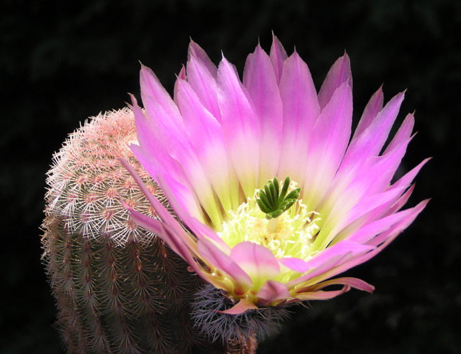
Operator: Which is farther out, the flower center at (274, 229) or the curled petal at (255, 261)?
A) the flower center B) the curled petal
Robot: A)
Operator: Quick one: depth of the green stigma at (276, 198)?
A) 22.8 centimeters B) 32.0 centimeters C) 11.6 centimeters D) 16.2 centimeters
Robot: A)
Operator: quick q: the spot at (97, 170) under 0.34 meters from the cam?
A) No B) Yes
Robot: B)
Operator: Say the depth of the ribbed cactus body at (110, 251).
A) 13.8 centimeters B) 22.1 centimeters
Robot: B)
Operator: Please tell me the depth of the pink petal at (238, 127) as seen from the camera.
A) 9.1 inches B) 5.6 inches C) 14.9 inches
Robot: A)
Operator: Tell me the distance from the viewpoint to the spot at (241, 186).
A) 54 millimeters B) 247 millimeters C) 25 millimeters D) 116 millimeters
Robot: B)
